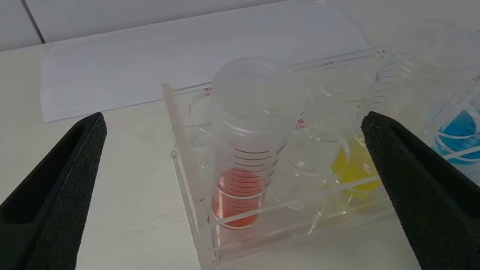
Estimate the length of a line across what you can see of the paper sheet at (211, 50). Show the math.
True size ≈ 30.5 cm
Opposite edges: (40, 85), (349, 22)
Size in pixels = √((349 - 40)² + (85 - 22)²) = 315 px
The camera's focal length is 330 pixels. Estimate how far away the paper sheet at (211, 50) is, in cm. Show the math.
Distance = focal length · true size / size in pixels = 330 · 30.5 / 315 = 32.0 cm
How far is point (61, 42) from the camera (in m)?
0.332
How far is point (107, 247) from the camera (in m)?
0.202
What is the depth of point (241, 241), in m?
0.200
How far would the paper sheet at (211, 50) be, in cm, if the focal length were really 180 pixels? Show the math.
Distance = focal length · true size / size in pixels = 180 · 30.5 / 315 = 17.4 cm
